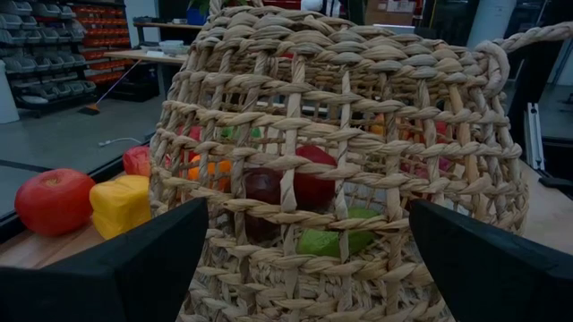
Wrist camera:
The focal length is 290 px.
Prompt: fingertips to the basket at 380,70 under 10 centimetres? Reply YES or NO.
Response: YES

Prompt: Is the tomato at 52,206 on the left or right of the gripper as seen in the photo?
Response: For the tomato at 52,206, it's left.

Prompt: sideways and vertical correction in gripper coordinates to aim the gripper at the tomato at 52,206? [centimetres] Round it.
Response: Shift 27 centimetres to the left and 10 centimetres down.

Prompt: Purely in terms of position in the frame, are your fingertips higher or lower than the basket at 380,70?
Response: The fingertips are lower in the frame.

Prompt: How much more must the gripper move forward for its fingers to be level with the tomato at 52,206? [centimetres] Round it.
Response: Still 18 centimetres.

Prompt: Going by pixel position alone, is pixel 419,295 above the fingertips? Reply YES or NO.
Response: NO.

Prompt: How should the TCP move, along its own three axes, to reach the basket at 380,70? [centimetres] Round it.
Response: In the end effector's own frame, reaching the basket at 380,70 takes a move of 3 centimetres to the right, 5 centimetres up and 5 centimetres forward.

